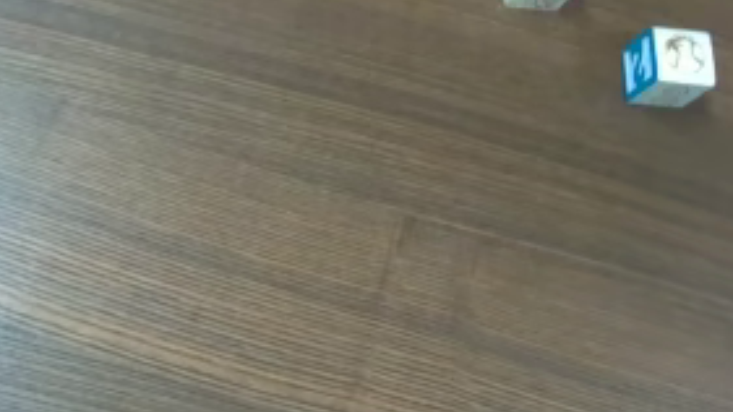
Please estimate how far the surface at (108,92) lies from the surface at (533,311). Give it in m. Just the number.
0.222
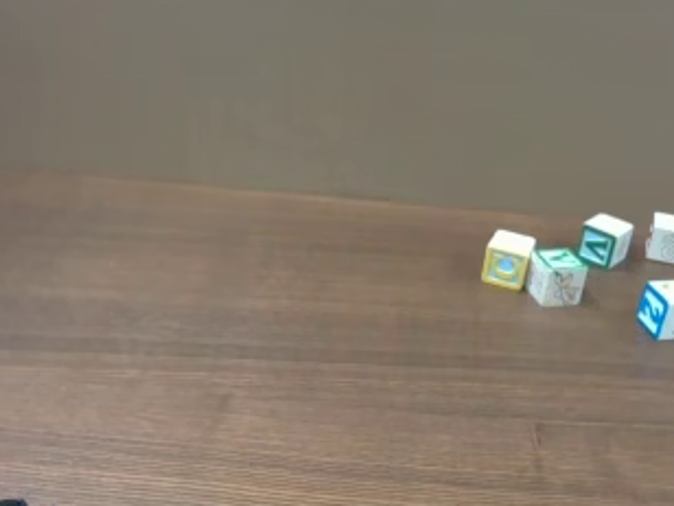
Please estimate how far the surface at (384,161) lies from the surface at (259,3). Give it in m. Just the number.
0.162
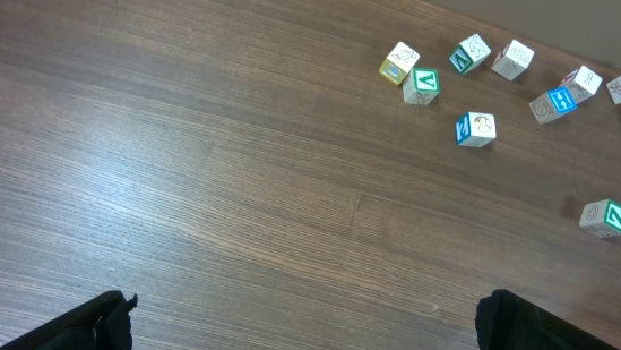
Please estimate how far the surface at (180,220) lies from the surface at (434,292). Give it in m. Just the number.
0.269
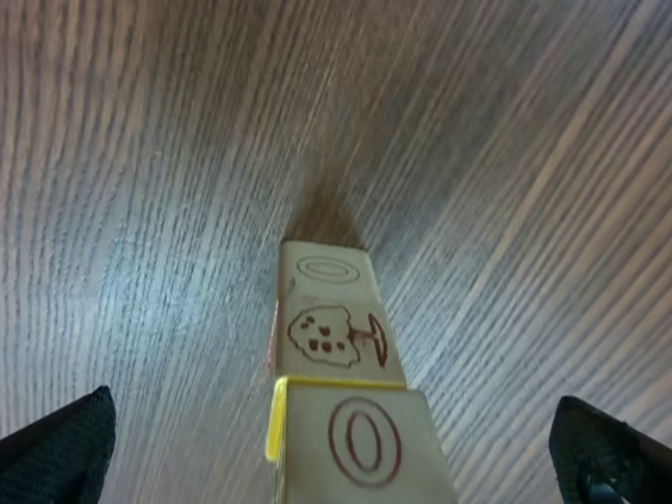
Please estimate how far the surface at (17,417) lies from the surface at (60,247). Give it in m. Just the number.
0.090
